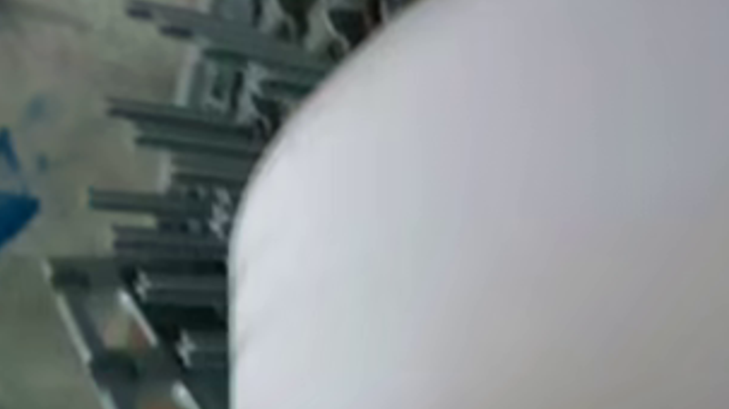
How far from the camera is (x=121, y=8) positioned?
51.5 cm

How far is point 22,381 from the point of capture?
58.9 centimetres

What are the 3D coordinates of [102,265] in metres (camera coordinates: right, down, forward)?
(-0.154, 0.036, 0.441)

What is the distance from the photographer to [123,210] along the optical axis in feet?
1.379

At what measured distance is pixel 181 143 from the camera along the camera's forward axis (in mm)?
429

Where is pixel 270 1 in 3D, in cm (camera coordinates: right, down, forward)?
(-5.0, -10.7, 40.7)

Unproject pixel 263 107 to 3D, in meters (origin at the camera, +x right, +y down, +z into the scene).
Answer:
(-0.054, -0.051, 0.406)

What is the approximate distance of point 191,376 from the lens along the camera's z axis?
14.25 inches

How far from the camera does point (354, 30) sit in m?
0.358

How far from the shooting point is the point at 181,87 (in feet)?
1.552

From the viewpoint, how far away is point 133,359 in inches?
14.18

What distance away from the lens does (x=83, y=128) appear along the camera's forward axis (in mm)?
534
